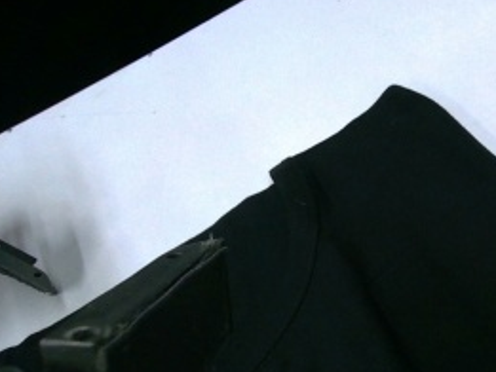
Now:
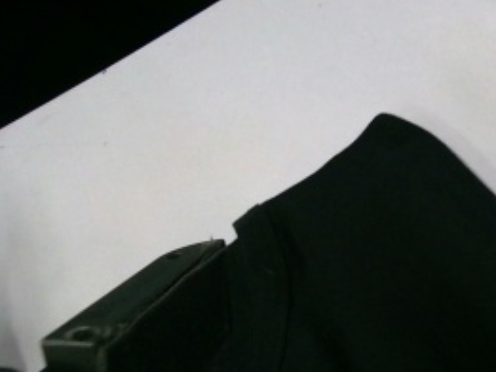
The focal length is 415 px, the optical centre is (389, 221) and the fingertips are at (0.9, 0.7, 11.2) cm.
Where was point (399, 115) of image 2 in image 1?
[408, 86]
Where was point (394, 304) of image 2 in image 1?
[404, 230]
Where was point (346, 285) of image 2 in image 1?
[365, 216]
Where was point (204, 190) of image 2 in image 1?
[242, 148]
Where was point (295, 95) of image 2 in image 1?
[318, 73]
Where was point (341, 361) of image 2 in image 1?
[361, 271]
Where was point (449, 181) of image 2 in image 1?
[449, 138]
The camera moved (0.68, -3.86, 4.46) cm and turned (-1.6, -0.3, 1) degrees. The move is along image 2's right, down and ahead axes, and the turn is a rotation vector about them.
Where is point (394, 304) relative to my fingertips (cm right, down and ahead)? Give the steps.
In image 1: (404, 230)
Lens distortion: small
Corrected for the turn = (404, 230) rotated by (1.6, 0.3, -1) degrees = (406, 218)
Disparity in y = 218 − 304 = -86 px
Pixels from centre = 218 − 221 = -3 px
Depth = (focal length × move down − pixels from centre × move ahead) / disparity = (415 × (-3.86) − (-3) × 4.46) / (-86) = (-1601.9 − (-13.38)) / (-86) = -1588.52 / (-86) = 18.5 cm
Right of the camera = (x − centre x) × depth / focal length = (394 − 389) × 18.5 / 415 = 0.2 cm
Down from the camera = (y − centre y) × depth / focal length = (304 − 221) × 18.5 / 415 = 3.7 cm
From the fingertips = (right, down, depth) − fingertips = (0.2, 3.7, 18.5) − (0.9, 0.7, 11.2) = (-0.7, 3.0, 7.3) cm
Between the fingers? no
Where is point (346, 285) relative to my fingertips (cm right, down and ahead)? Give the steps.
In image 1: (365, 216)
Lens distortion: small
Corrected for the turn = (365, 216) rotated by (1.6, 0.3, -1) degrees = (367, 205)
Disparity in y = 205 − 285 = -80 px
Pixels from centre = 205 − 221 = -16 px
Depth = (focal length × move down − pixels from centre × move ahead) / disparity = (415 × (-3.86) − (-16) × 4.46) / (-80) = (-1601.9 − (-71.36)) / (-80) = -1530.54 / (-80) = 19.1 cm
Right of the camera = (x − centre x) × depth / focal length = (346 − 389) × 19.1 / 415 = -2.0 cm
Down from the camera = (y − centre y) × depth / focal length = (285 − 221) × 19.1 / 415 = 2.9 cm
From the fingertips = (right, down, depth) − fingertips = (-2.0, 2.9, 19.1) − (0.9, 0.7, 11.2) = (-2.9, 2.2, 7.9) cm
Between the fingers? no
